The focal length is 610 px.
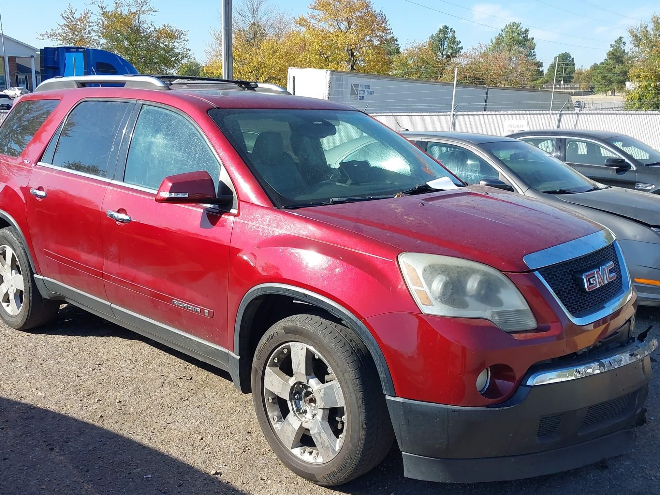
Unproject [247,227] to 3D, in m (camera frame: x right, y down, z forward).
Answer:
(-0.43, -0.10, 3.14)

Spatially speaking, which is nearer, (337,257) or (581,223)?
(337,257)

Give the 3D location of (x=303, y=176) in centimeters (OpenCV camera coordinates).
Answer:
(-15, -40, 346)

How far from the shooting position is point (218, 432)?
3534 mm

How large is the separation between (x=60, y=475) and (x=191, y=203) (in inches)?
60.2

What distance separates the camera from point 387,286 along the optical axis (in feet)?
8.59

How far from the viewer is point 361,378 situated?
8.81 ft

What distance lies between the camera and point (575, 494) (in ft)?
9.92

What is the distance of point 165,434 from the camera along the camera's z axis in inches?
137

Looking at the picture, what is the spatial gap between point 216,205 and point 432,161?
1667 mm

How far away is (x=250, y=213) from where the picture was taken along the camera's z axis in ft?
10.3

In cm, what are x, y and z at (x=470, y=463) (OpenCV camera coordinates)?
(59, 91, 261)

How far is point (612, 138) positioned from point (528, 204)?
5.76 m

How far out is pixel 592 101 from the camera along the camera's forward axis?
2440 inches

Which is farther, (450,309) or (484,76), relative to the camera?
(484,76)

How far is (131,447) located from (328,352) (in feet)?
4.49

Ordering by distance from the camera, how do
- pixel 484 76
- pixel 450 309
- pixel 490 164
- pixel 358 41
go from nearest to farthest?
pixel 450 309 → pixel 490 164 → pixel 358 41 → pixel 484 76

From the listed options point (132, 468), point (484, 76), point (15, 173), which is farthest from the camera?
point (484, 76)

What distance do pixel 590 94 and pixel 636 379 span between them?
271 ft

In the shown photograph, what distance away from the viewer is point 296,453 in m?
3.06

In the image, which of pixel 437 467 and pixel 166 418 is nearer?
pixel 437 467

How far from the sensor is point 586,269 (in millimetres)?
2940

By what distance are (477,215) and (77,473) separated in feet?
7.92
